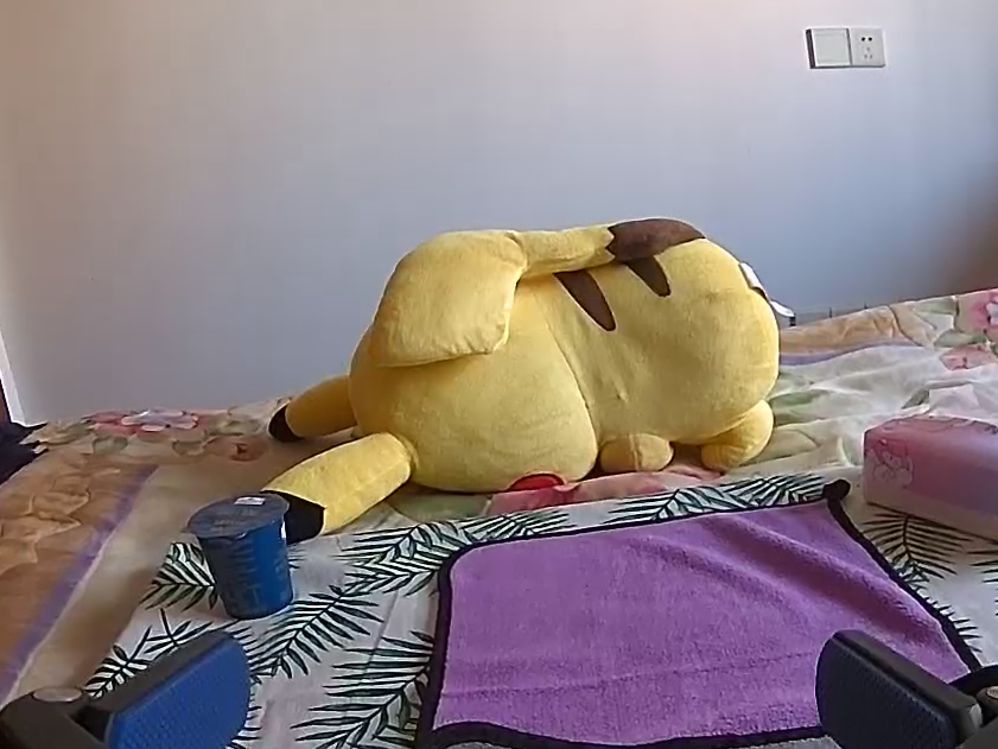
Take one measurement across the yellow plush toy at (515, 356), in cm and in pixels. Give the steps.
Real size ≈ 21.4 cm
Endpoints: (495, 232), (534, 473)
Apparent size = √((534 − 495)² + (473 − 232)²) = 244 px
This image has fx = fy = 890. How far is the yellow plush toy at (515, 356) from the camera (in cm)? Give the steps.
Depth = focal length × real size / apparent size = 890 × 21.4 / 244 = 78.1 cm
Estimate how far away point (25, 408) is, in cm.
181.7
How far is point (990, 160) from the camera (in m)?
1.71
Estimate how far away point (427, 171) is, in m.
1.70
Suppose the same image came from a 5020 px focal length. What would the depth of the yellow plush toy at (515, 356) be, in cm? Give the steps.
Depth = focal length × real size / apparent size = 5020 × 21.4 / 244 = 440.3 cm
